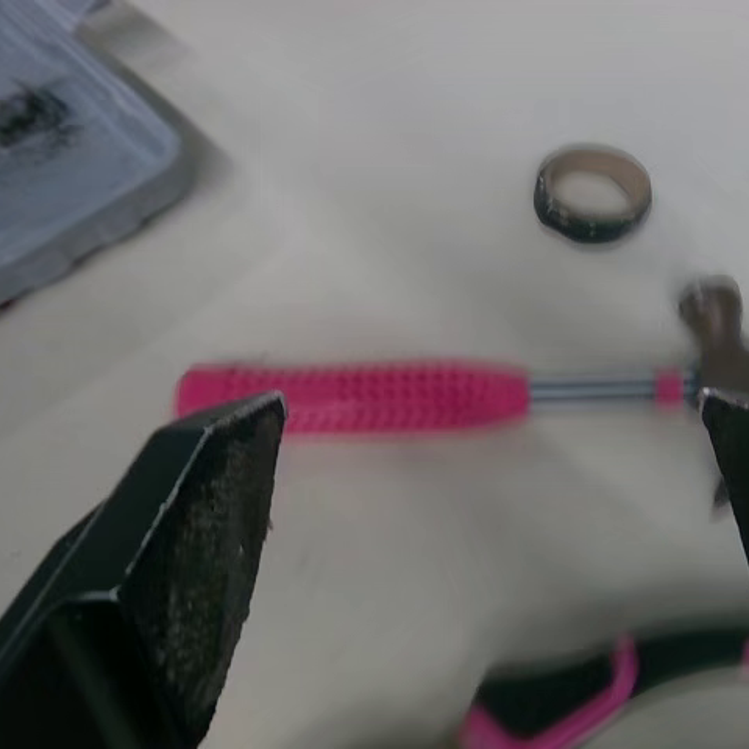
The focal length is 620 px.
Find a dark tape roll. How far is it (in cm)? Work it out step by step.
Pixel: (584, 227)
Edges: (534, 195), (651, 195)
Apparent size = 651 − 534 = 117 px
Physical size ≈ 4.4 cm
Depth = focal length × physical size ÷ apparent size = 620 × 4.4 ÷ 117 = 23.3 cm
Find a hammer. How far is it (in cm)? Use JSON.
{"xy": [428, 394], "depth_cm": 17.0}
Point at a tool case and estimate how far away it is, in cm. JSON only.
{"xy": [53, 159], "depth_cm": 20.9}
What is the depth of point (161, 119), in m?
0.211
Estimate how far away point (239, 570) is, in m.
0.078
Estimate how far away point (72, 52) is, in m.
0.232
